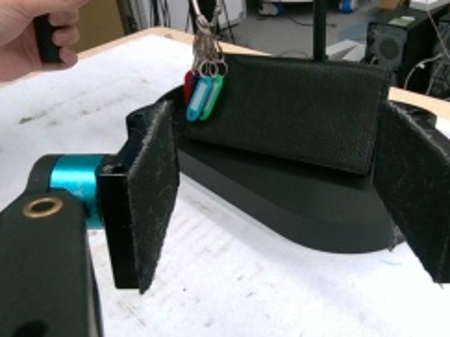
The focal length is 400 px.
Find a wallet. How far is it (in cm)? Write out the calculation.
Pixel: (297, 106)
Opposite edges: (277, 155), (297, 59)
Span in the image = √((297 - 277)² + (155 - 59)²) = 98 px
True span ≈ 8.9 cm
Distance = focal length × true span / span in the image = 400 × 8.9 / 98 = 36.3 cm
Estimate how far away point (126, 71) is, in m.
0.603
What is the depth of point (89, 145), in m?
0.434
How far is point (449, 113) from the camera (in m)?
0.436
